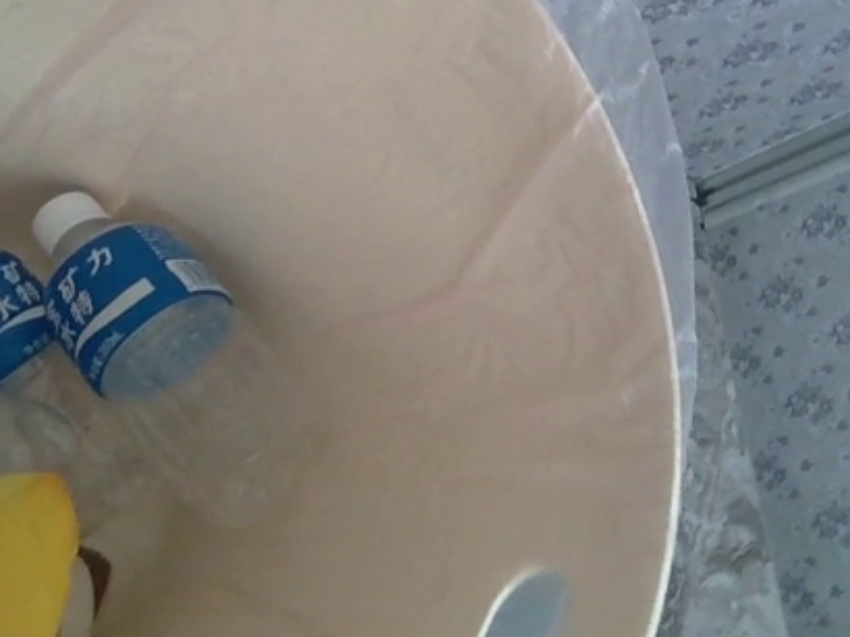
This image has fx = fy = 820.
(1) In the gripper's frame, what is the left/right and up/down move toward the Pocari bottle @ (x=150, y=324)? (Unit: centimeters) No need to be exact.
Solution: Left: 13 cm and down: 10 cm.
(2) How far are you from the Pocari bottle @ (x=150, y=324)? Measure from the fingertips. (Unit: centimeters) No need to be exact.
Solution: 26 cm.
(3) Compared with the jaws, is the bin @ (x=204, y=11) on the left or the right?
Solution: Left.
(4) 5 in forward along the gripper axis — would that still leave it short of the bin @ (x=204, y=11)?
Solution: Yep.
